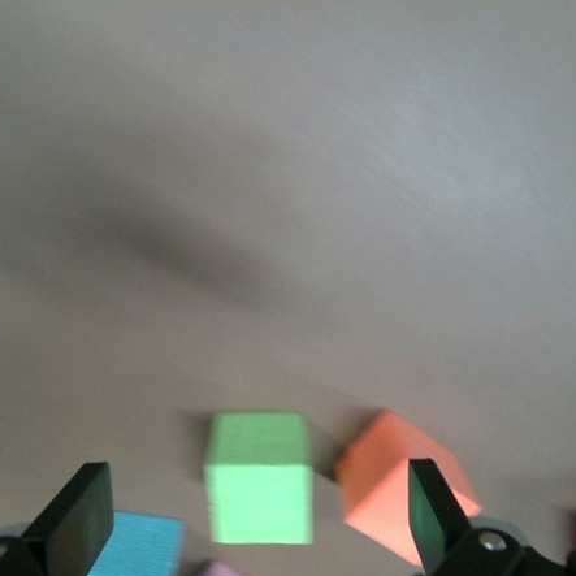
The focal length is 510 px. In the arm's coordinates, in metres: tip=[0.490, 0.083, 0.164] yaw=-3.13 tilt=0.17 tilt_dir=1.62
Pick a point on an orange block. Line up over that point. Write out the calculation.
Orange block: at (371, 470)
Spot straight below the gripper: (273, 299)
Error right in the image: about 0.062 m
Error up in the image: about -0.105 m
Image right, in the arm's axes = (cos(yaw), sin(yaw)) = (cos(-3.13), sin(-3.13)) = (-1.000, -0.012)
Image up, in the arm's axes = (-sin(yaw), cos(yaw)) = (0.012, -1.000)
Move = error right * image right + error up * image up = 0.062 * (-1.000, -0.012) + (-0.105) * (0.012, -1.000) = (-0.063, 0.104) m
Target = tip + move = (0.490, 0.083) + (-0.063, 0.104) = (0.427, 0.187) m
Length of the move = sqrt((-0.063)^2 + 0.104^2) = 0.122 m
Lined up before moving (within 0.02 m)? 0.122 >= 0.02, so no
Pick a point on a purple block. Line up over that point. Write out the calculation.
Purple block: at (222, 574)
Spot straight below the gripper: (273, 299)
Error right in the image: about -0.044 m
Error up in the image: about -0.223 m
Image right, in the arm's axes = (cos(yaw), sin(yaw)) = (cos(-3.13), sin(-3.13)) = (-1.000, -0.012)
Image up, in the arm's axes = (-sin(yaw), cos(yaw)) = (0.012, -1.000)
Move = error right * image right + error up * image up = -0.044 * (-1.000, -0.012) + (-0.223) * (0.012, -1.000) = (0.041, 0.224) m
Target = tip + move = (0.490, 0.083) + (0.041, 0.224) = (0.531, 0.307) m
Length of the move = sqrt(0.041^2 + 0.224^2) = 0.228 m
Lined up before moving (within 0.02 m)? 0.228 >= 0.02, so no
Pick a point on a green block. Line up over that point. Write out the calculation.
Green block: at (258, 466)
Spot straight below the gripper: (273, 299)
Error right in the image: about -0.010 m
Error up in the image: about -0.087 m
Image right, in the arm's axes = (cos(yaw), sin(yaw)) = (cos(-3.13), sin(-3.13)) = (-1.000, -0.012)
Image up, in the arm's axes = (-sin(yaw), cos(yaw)) = (0.012, -1.000)
Move = error right * image right + error up * image up = -0.010 * (-1.000, -0.012) + (-0.087) * (0.012, -1.000) = (0.009, 0.087) m
Target = tip + move = (0.490, 0.083) + (0.009, 0.087) = (0.499, 0.170) m
Length of the move = sqrt(0.009^2 + 0.087^2) = 0.087 m
Lined up before moving (within 0.02 m)? 0.087 >= 0.02, so no
